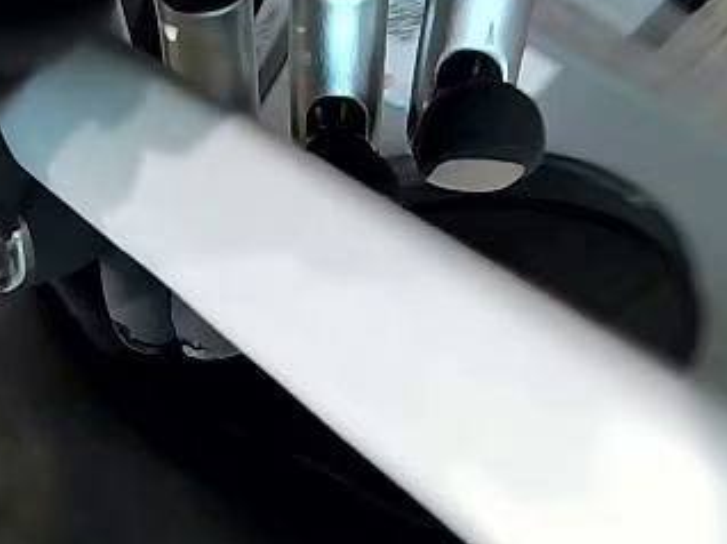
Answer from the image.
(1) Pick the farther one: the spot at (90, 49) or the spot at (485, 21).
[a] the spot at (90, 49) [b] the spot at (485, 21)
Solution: b
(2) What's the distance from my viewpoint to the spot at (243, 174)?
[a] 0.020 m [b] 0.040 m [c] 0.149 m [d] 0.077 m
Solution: d
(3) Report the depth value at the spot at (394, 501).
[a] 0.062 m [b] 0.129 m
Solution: b
